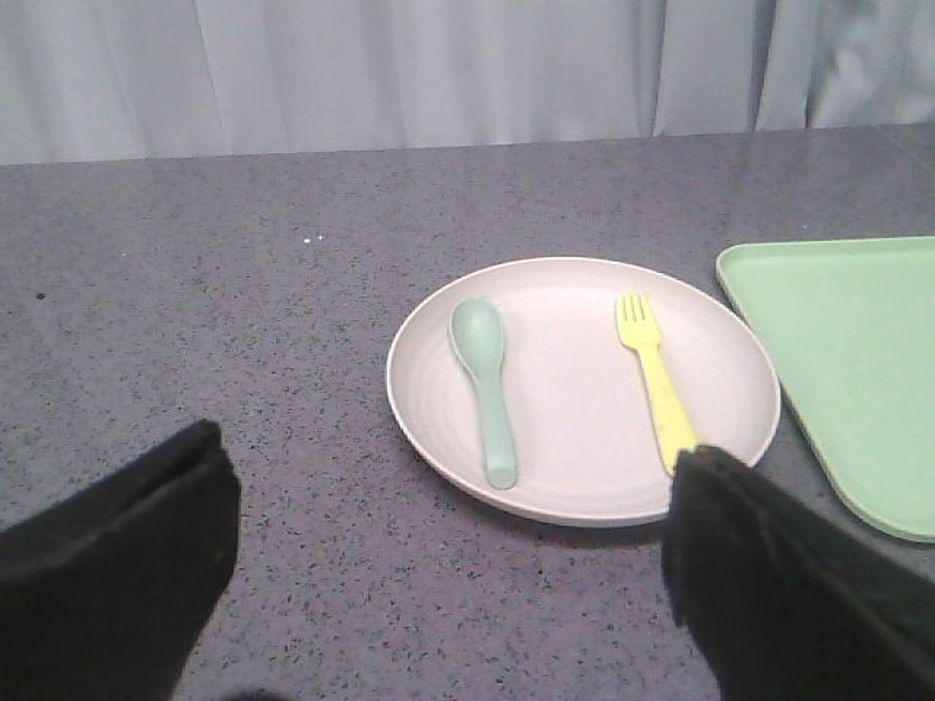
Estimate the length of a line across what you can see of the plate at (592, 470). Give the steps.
Actual size ≈ 21.8 cm
Edges: (387, 392), (777, 392)
Size in pixels = 777 − 387 = 390 px
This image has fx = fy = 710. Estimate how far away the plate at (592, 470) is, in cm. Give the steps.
Distance = focal length × actual size ÷ size in pixels = 710 × 21.8 ÷ 390 = 39.7 cm
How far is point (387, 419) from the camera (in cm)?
43.5
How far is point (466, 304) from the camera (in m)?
0.482
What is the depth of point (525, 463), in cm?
39.9
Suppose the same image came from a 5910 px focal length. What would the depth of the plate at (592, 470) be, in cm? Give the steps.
Distance = focal length × actual size ÷ size in pixels = 5910 × 21.8 ÷ 390 = 330.4 cm
